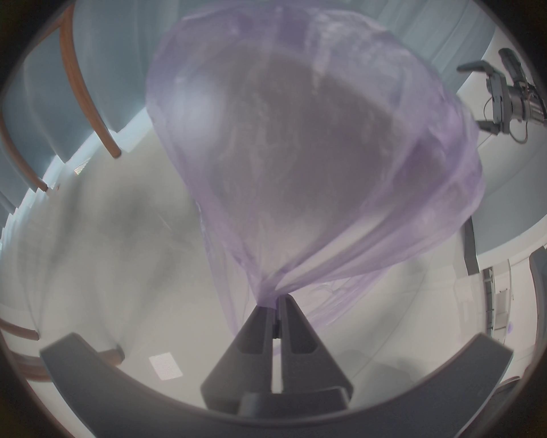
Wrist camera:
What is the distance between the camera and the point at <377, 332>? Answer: Approximately 222 mm.
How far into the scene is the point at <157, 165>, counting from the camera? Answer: Approximately 247 mm.
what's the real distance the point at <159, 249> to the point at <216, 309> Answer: Approximately 131 mm.
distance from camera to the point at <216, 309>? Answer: Approximately 188 mm.
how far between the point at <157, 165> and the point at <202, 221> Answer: Approximately 169 mm.
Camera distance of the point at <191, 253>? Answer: Approximately 210 mm.
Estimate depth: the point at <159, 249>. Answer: Approximately 196 mm.
